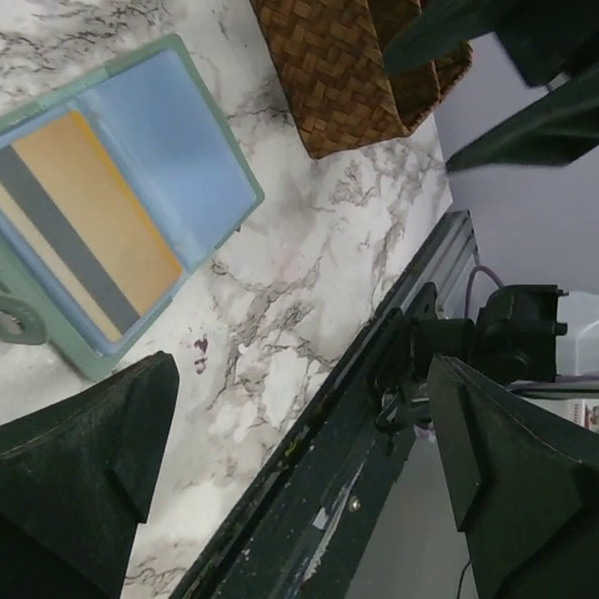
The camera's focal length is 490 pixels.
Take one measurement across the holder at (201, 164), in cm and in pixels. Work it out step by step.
Real span ≈ 10.8 cm
Opposite edges: (39, 97), (150, 326)
Span in pixels = √((150 - 39)² + (326 - 97)²) = 254 px
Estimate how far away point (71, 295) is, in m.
0.20
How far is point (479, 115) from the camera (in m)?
0.65
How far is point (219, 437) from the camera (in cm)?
27.8
